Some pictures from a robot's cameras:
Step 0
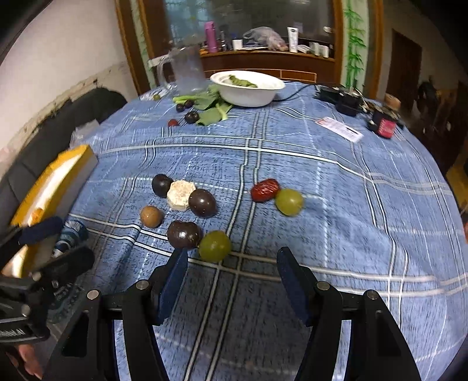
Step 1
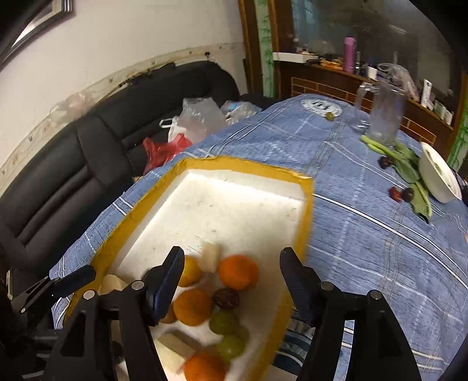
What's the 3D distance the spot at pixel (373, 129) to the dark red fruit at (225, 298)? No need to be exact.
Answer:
428 mm
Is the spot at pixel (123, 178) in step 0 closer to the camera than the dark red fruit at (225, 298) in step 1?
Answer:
No
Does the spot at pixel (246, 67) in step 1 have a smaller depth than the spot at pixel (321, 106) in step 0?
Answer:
No
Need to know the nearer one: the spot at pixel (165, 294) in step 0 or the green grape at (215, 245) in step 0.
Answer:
The spot at pixel (165, 294) in step 0
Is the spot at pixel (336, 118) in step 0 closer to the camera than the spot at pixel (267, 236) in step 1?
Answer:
No
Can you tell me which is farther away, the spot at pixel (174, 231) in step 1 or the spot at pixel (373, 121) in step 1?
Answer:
The spot at pixel (373, 121) in step 1
